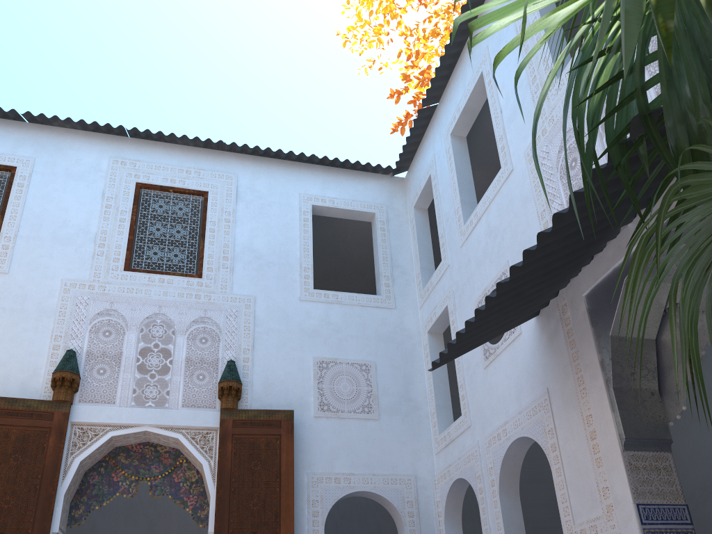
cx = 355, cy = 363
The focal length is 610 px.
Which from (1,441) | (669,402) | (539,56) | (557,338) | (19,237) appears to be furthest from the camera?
(19,237)

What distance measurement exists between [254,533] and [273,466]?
52 cm

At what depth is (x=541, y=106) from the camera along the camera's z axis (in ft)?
5.71

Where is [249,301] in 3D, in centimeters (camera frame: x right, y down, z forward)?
(-93, -54, 533)

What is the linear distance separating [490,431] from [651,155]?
2517 mm

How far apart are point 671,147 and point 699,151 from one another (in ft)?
0.29

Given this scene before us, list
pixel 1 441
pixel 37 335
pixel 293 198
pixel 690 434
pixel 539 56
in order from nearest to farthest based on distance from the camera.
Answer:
1. pixel 539 56
2. pixel 1 441
3. pixel 37 335
4. pixel 293 198
5. pixel 690 434

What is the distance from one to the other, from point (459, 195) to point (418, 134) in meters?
1.39

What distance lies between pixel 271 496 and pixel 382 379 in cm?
144

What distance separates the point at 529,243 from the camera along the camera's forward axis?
12.5ft

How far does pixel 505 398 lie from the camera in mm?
3988

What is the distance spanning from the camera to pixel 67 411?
4.47 metres

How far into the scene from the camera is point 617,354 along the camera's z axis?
118 inches

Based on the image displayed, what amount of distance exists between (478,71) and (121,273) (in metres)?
3.33

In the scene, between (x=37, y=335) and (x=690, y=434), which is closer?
(x=37, y=335)

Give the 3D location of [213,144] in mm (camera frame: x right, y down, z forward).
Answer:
(-1389, -2122, 5921)

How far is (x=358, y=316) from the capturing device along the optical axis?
18.2 feet

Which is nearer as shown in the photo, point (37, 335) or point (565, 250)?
point (565, 250)

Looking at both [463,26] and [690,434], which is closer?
[463,26]

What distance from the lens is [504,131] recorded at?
4.24m

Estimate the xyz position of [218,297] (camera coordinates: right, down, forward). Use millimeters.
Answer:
(-1189, -571, 5272)

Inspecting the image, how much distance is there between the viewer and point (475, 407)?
4.42 metres

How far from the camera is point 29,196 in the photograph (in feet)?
17.2
